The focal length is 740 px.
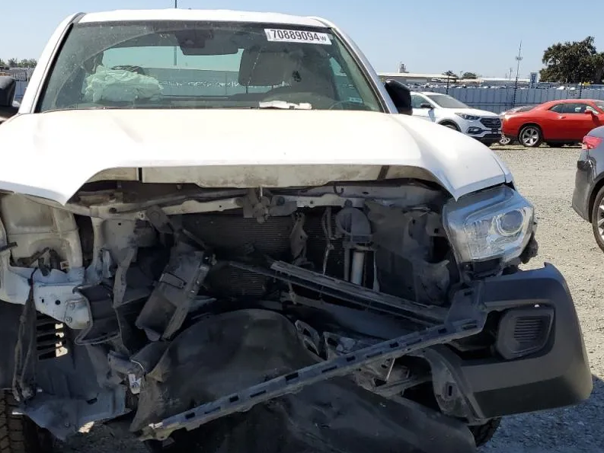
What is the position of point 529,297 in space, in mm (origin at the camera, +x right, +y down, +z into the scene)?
(730, 229, 2423)

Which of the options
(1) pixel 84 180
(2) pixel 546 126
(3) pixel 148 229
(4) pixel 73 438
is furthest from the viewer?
(2) pixel 546 126

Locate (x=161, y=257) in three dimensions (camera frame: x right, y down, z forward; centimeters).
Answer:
(-51, 11, 266)

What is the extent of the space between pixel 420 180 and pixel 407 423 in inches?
35.4

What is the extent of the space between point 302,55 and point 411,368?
6.68ft

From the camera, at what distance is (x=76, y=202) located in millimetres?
2376

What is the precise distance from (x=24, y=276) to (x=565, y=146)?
21.2 metres

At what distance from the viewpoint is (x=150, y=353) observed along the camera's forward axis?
2494mm

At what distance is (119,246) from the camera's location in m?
2.56

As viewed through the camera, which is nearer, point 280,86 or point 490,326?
point 490,326

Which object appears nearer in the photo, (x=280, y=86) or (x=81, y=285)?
(x=81, y=285)

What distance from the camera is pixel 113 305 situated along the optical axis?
243cm

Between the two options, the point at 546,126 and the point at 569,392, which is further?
the point at 546,126

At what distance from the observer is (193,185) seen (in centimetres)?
259

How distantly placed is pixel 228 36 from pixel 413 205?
5.73 ft

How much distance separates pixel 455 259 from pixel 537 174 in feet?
38.4

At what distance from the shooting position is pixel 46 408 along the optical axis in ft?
8.21

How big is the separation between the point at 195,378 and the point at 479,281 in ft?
3.42

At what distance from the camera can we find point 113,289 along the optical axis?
97.0 inches

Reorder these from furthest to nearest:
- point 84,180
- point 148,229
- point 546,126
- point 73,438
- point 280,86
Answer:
point 546,126 → point 280,86 → point 73,438 → point 148,229 → point 84,180

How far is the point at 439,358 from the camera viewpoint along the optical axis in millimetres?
2442

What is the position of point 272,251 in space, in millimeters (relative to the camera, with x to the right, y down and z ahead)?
(-116, 98, 2866)

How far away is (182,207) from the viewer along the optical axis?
8.31ft
